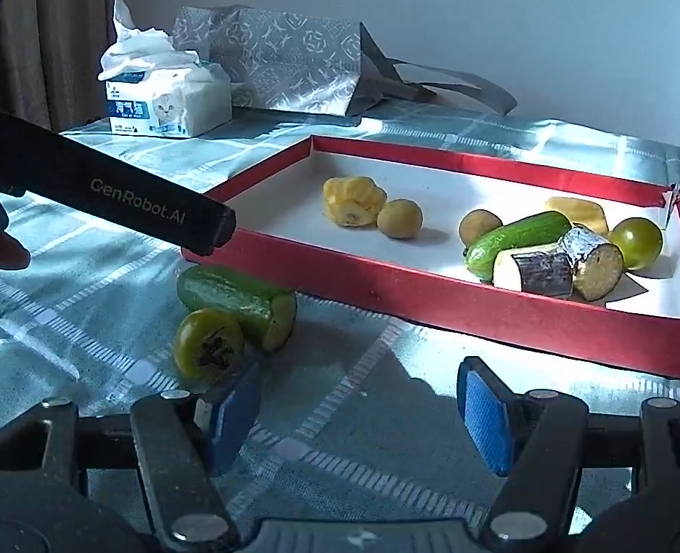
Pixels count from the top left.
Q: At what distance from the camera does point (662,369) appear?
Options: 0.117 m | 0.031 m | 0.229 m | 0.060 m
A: 0.229 m
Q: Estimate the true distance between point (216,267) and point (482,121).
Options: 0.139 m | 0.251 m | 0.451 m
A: 0.451 m
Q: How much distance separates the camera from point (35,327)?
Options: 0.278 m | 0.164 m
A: 0.278 m
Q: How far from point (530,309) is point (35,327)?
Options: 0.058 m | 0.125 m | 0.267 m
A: 0.267 m
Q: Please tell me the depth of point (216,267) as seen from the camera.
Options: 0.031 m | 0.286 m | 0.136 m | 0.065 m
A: 0.286 m
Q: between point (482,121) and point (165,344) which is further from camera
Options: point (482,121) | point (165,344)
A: point (482,121)
